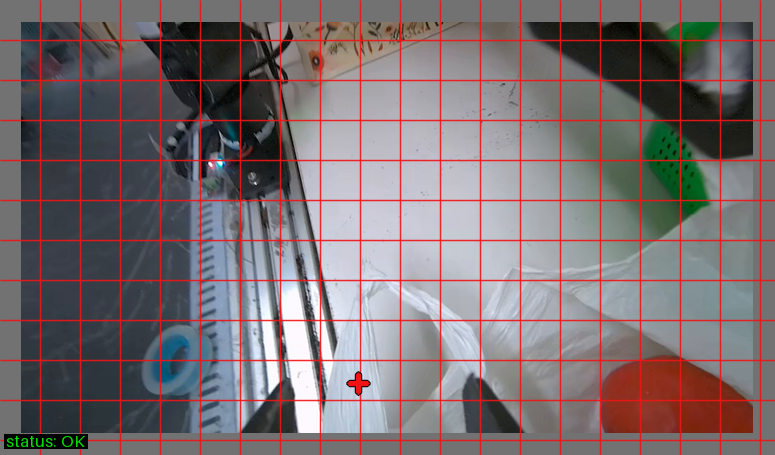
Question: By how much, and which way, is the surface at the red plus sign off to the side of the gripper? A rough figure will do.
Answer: 1 centimeter to the left

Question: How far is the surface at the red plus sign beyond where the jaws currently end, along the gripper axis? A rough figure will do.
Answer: 6 centimeters

